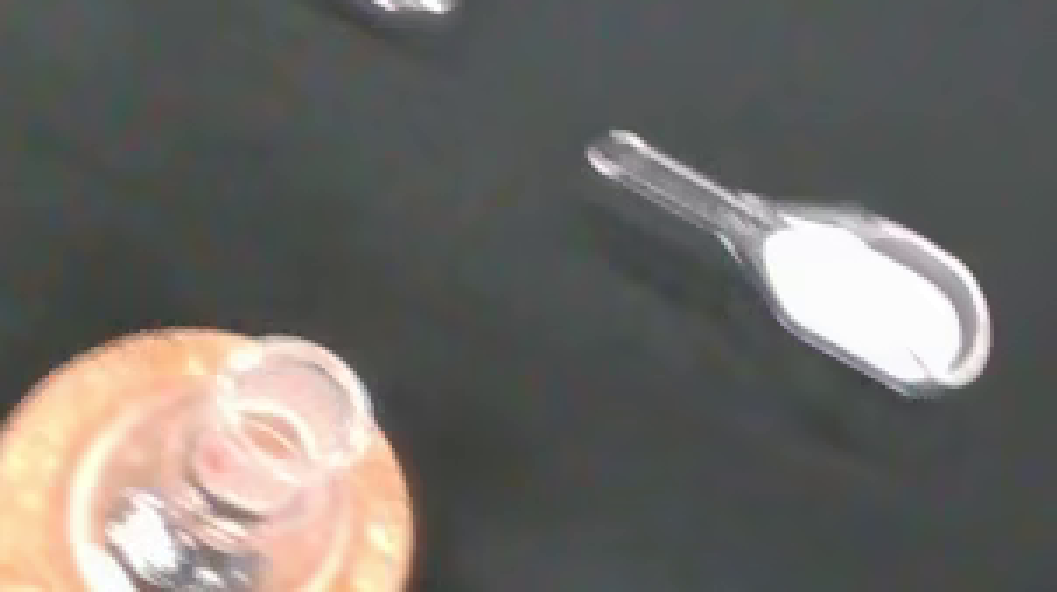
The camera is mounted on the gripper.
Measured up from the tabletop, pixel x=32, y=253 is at 0.0 centimeters.
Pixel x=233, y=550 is 4.0 centimeters above the tabletop.
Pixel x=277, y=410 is 8.3 centimeters above the tabletop.
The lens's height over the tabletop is 42.8 centimeters.
